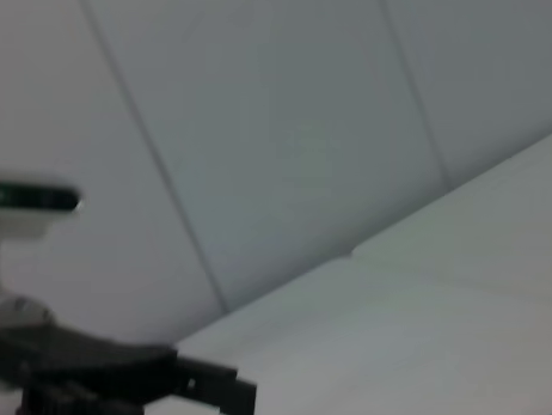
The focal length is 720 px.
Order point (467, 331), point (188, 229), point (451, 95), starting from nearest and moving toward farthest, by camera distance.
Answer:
1. point (467, 331)
2. point (188, 229)
3. point (451, 95)

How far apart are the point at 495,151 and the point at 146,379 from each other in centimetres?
80.4

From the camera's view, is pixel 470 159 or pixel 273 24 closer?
pixel 273 24

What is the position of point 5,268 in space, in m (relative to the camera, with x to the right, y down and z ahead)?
(-0.315, 0.071, 0.859)

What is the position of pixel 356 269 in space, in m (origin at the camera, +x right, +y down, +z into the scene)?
(0.099, 0.076, 0.891)

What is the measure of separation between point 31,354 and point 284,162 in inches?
23.21

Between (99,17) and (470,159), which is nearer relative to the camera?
(99,17)

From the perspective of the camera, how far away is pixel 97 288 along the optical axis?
901 millimetres

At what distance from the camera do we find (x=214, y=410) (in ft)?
2.250

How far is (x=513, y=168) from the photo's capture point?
102.0 centimetres

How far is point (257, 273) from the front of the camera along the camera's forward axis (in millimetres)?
975

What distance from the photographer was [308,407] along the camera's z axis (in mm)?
630

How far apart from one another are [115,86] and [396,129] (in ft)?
1.307

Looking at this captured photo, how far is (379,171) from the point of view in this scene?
102.8cm

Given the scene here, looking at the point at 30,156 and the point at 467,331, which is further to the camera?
the point at 30,156

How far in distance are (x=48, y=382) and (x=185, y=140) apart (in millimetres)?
547

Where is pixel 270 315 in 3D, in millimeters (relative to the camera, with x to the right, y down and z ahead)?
(-6, 128, 865)

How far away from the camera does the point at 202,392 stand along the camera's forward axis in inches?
17.66

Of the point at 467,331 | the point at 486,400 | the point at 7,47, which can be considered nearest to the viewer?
the point at 486,400

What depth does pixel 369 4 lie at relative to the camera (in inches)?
39.29

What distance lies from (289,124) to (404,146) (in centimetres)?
18.2

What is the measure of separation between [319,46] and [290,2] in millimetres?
69

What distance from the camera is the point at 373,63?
3.313 feet
